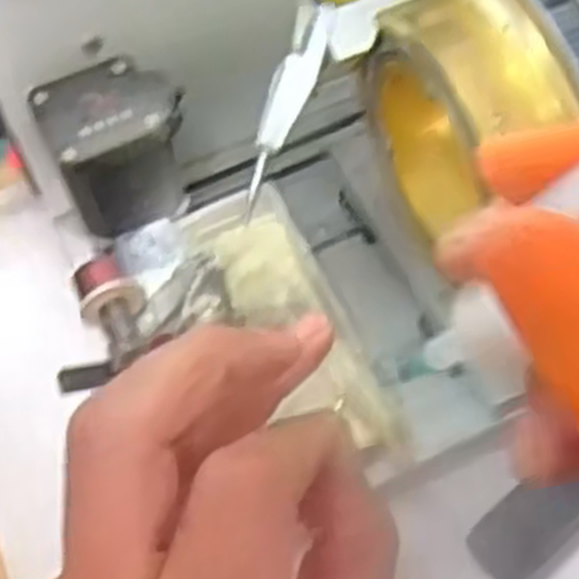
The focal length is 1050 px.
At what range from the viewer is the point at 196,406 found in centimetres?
23.5

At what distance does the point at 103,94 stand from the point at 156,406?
19.2cm

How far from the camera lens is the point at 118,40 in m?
0.413

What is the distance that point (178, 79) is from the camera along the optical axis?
1.427ft

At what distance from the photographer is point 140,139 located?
14.84 inches

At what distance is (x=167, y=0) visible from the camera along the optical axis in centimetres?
41.0

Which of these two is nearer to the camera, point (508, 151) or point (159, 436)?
point (508, 151)

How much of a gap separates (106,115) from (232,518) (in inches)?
7.95

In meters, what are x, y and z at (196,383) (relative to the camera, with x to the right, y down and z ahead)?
(-0.020, 0.021, 0.236)

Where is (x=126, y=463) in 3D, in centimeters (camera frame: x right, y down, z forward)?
(-3.4, 3.6, 22.6)

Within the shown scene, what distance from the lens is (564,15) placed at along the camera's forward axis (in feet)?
0.886

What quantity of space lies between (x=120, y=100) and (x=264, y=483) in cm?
20.2

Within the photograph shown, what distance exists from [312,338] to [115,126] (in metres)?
0.139

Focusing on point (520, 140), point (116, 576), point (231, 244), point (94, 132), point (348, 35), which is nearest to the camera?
point (520, 140)

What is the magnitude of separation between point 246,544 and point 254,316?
22.4cm

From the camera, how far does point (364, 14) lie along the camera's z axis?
0.304 m

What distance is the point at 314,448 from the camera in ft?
0.820

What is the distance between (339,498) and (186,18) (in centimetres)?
23.0

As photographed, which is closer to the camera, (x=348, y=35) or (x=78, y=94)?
(x=348, y=35)

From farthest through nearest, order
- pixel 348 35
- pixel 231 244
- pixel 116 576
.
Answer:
pixel 231 244, pixel 348 35, pixel 116 576

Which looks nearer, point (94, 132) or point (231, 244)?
point (94, 132)

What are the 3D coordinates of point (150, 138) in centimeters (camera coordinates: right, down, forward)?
(-5.0, -5.4, 37.8)

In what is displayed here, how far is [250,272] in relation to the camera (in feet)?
1.455
